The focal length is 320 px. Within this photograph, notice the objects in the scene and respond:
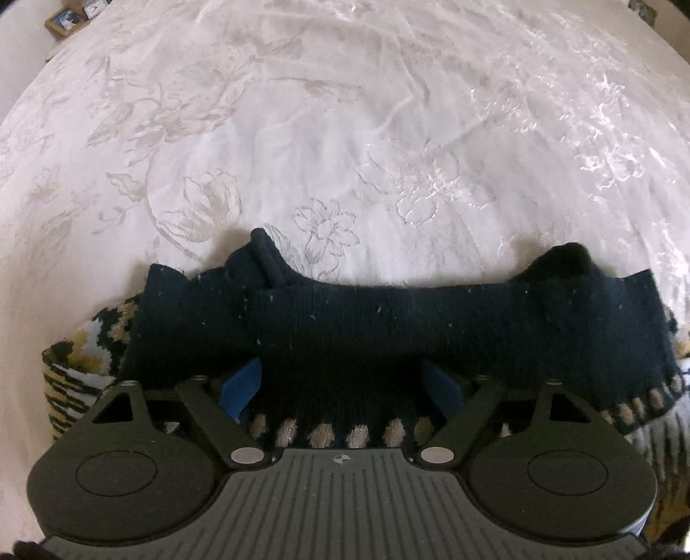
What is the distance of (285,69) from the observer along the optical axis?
0.198 meters

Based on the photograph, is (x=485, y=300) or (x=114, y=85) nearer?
(x=485, y=300)

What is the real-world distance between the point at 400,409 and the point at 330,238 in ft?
0.271

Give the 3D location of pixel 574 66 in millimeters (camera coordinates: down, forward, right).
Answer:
(-230, 204, 241)

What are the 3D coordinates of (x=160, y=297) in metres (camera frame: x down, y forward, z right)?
(0.004, 0.128, -0.081)

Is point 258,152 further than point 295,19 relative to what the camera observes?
No

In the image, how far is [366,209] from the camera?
153mm

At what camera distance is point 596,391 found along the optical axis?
0.371 ft

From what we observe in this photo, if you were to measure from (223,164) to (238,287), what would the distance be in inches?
3.10

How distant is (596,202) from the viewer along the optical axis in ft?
0.483

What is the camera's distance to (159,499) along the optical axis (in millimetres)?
43

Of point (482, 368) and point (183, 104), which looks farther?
point (183, 104)

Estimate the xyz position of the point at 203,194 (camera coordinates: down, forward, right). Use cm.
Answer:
(-5.1, 15.9, -7.5)

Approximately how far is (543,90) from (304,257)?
0.767ft

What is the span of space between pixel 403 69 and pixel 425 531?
0.828ft

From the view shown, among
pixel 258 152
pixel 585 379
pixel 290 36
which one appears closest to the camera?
pixel 585 379

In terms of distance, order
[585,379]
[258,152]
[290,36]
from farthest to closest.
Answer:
[290,36] → [258,152] → [585,379]

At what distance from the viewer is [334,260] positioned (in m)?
0.145

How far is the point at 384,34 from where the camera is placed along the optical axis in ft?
0.702

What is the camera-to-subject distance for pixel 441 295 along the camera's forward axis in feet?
0.453

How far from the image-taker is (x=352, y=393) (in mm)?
127

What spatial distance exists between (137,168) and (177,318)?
0.122 m

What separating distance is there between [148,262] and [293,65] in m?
0.177
